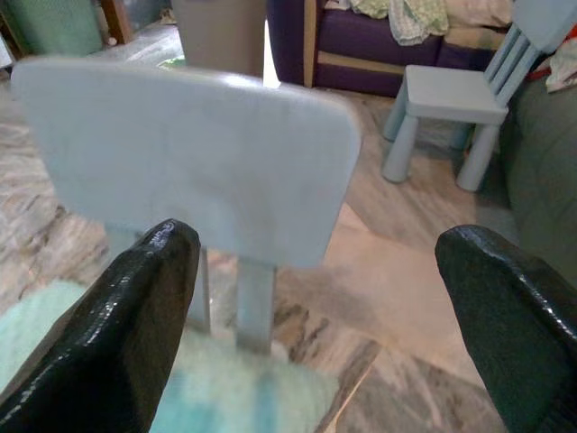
- the spot at (402,391) depth from viewpoint (inches): 31.1
- the spot at (196,189) z-depth (inches): 14.7
- the spot at (240,276) camera range (inches): 17.1
- the spot at (529,50) depth from viewpoint (inches): 38.0
- the spot at (470,240) camera depth (inches): 3.5
- camera depth of the spot at (266,145) (inches): 12.6
- sensor-to-spot at (255,124) distance (inches): 12.3
- distance between the spot at (529,50) and the spot at (266,145) (inches): 39.2
